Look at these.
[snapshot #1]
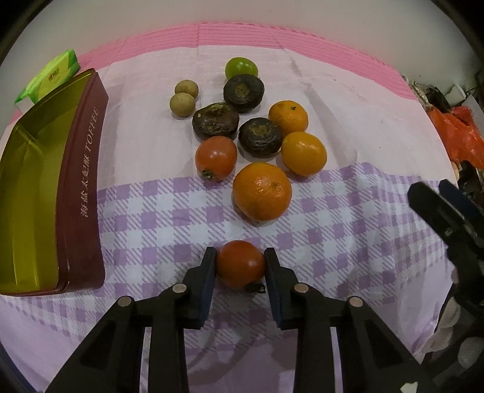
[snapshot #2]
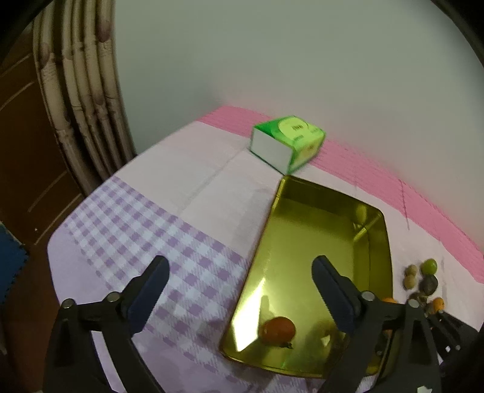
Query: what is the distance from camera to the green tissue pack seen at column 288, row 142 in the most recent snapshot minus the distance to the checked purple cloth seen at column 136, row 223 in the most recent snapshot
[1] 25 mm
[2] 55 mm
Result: 2
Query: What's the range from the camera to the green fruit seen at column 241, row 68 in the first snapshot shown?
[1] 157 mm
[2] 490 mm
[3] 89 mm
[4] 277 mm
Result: 1
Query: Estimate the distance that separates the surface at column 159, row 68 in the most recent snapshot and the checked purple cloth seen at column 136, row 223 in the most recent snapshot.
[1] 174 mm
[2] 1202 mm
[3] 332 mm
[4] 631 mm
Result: 4
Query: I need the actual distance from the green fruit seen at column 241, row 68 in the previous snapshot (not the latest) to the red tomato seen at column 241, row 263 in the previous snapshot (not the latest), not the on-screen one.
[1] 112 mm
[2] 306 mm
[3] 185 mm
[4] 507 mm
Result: 3
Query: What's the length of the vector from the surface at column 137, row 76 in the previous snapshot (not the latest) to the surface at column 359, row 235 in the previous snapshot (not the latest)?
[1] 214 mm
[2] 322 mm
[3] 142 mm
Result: 2
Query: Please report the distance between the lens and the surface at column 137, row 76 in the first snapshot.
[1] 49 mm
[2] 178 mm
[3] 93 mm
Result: 2
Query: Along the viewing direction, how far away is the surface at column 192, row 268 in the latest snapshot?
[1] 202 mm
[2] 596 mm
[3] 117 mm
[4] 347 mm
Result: 1
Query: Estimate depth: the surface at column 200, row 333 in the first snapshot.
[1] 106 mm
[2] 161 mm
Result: 1
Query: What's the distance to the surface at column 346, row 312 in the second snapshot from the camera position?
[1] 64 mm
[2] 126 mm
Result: 1
